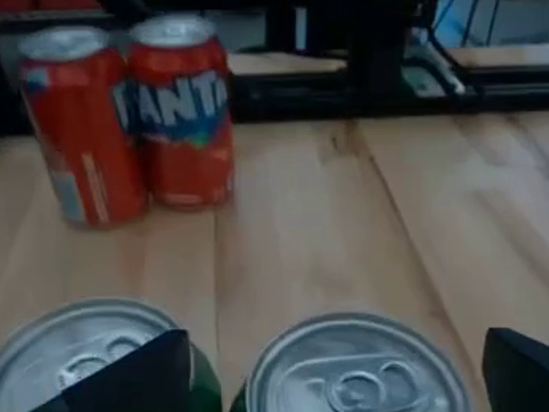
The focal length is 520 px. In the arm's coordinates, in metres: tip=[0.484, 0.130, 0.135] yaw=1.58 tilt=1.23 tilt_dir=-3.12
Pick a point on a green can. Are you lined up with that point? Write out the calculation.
Green can: pixel (83, 336)
Going straight down, the gripper lands at: (324, 406)
Error right in the image ≈ -0.065 m
Error up in the image ≈ 0.023 m
Image right, in the arm's axes = (cos(yaw), sin(yaw)) = (cos(1.58), sin(1.58)) = (-0.009, 1.000)
Image up, in the arm's axes = (-sin(yaw), cos(yaw)) = (-1.000, -0.009)
Move = error right × image right + error up × image up = -0.065 × (-0.009, 1.000) + 0.023 × (-1.000, -0.009) = (-0.022, -0.065) m
Target = tip + move = (0.484, 0.130) + (-0.022, -0.065) = (0.462, 0.065) m
Length of the move = √((-0.022)² + (-0.065)²) = 0.069 m
Lined up (within 0.02 m)? 0.069 ≥ 0.02, so no
